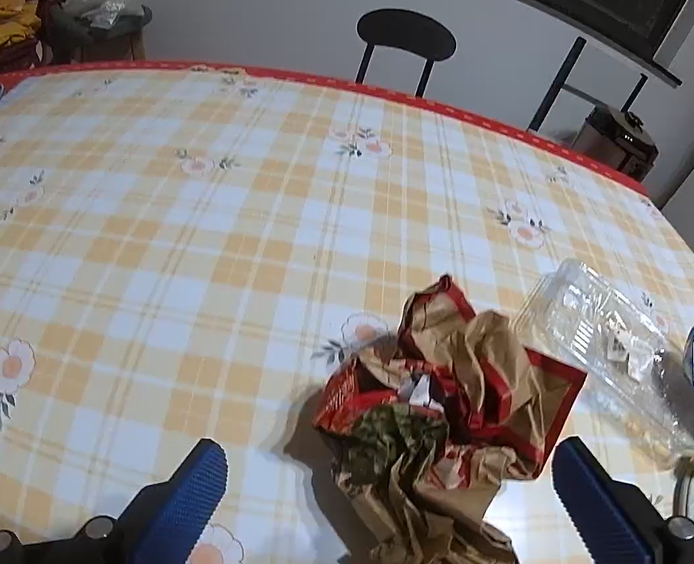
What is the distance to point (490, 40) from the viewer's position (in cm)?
113.8

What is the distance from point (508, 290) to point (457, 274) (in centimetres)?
4.5

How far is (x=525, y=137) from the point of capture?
542mm

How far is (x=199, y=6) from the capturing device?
38.84 inches

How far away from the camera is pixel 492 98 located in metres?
1.314

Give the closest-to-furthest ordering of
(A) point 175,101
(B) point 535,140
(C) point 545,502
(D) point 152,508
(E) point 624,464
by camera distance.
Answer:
(D) point 152,508 < (C) point 545,502 < (E) point 624,464 < (A) point 175,101 < (B) point 535,140

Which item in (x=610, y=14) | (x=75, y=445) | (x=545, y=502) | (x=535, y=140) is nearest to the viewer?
(x=75, y=445)

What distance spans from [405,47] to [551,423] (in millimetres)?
985

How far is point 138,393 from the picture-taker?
20.9 centimetres

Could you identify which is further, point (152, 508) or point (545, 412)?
point (545, 412)

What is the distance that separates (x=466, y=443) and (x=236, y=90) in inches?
18.41

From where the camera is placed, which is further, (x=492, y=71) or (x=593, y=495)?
(x=492, y=71)

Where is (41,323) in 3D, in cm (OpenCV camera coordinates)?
(-21.1, 2.0, 22.1)

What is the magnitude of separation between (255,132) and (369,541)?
378mm

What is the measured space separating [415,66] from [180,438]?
134.3 centimetres

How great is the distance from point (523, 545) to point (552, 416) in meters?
0.081

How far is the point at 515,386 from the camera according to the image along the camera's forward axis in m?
0.189

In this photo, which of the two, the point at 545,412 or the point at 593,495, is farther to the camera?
the point at 545,412

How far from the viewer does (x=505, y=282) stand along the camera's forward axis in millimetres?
322

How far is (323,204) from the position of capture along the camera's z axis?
34.1 cm

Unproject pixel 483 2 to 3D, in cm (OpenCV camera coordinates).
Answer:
(39.6, -91.0, 103.1)

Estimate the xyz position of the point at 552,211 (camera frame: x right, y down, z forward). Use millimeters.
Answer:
(229, -86, 417)

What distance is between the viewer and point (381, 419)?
6.93 inches
